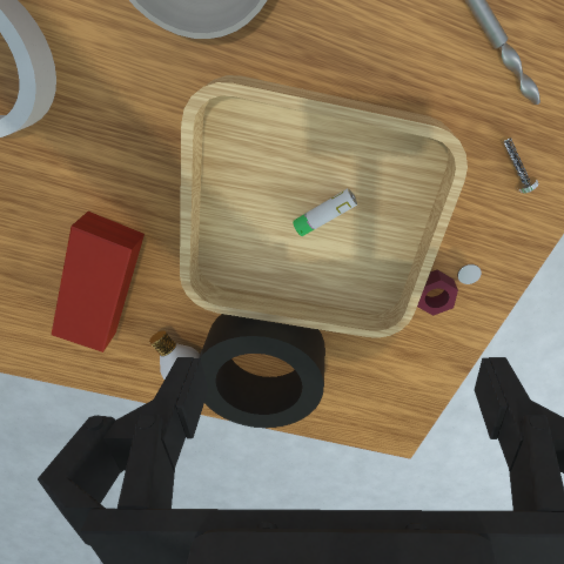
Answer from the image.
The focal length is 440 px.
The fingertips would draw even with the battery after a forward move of 7in.
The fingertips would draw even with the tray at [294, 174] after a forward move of 8in.
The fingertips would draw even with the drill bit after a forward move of 8in.
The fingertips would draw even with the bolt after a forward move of 8in.
